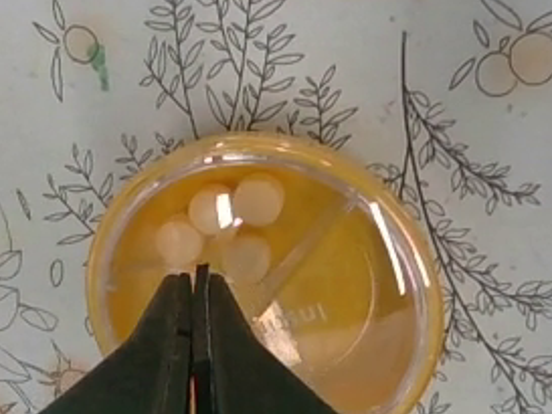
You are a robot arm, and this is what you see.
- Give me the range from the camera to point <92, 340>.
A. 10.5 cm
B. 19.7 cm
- B
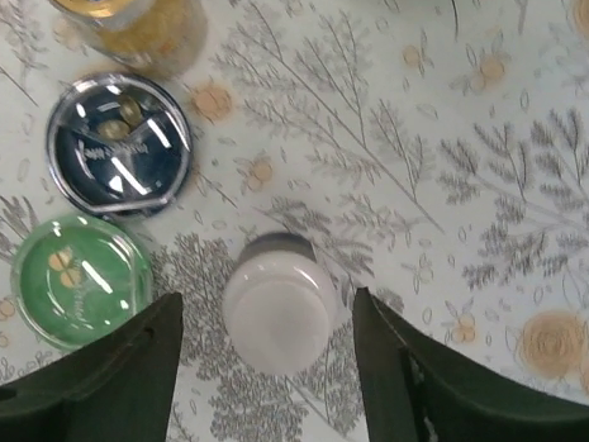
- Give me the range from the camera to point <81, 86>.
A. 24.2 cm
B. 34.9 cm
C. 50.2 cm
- A
